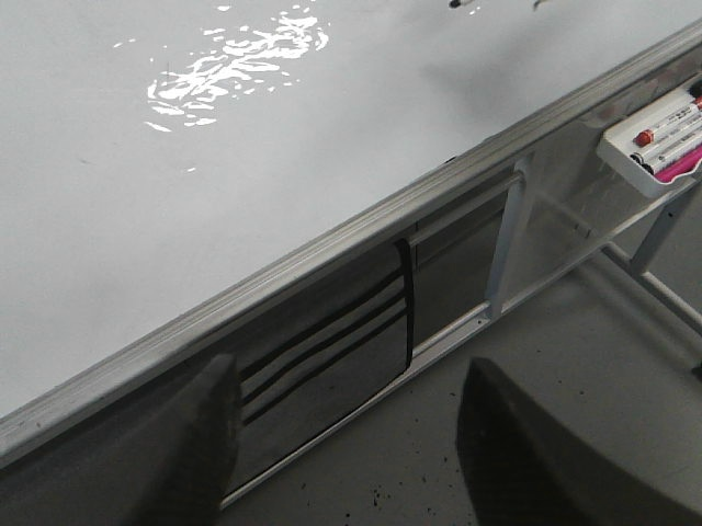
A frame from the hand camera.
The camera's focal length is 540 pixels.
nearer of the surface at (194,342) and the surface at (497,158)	The surface at (194,342).
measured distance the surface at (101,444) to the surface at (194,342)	16.3 centimeters.
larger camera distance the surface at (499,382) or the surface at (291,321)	The surface at (291,321).
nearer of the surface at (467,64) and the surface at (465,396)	The surface at (465,396).
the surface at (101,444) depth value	42.4 centimeters.
